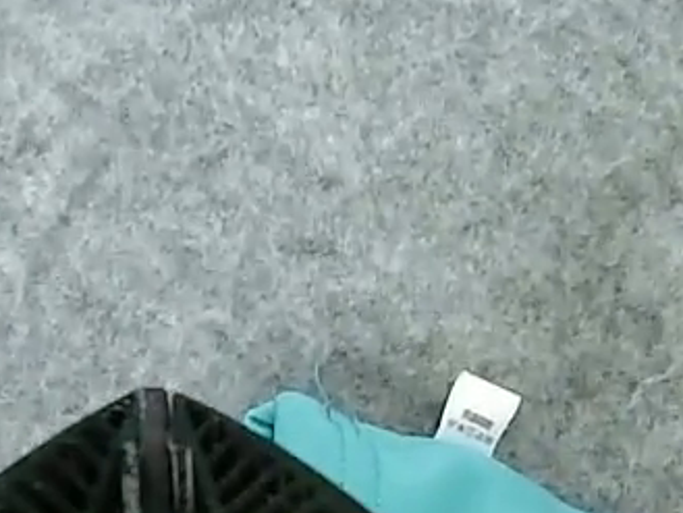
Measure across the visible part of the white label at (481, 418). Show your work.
Real size ≈ 1.3 cm
Edges: (444, 402), (505, 429)
Apparent size = √((505 - 444)² + (429 - 402)²) = 67 px
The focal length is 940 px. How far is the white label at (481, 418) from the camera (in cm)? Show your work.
Distance = focal length · real size / apparent size = 940 · 1.3 / 67 = 18.2 cm
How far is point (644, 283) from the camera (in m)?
0.19
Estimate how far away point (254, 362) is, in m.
0.18
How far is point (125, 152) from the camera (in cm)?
17.8
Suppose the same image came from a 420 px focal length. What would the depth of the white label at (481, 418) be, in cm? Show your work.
Distance = focal length · real size / apparent size = 420 · 1.3 / 67 = 8.1 cm
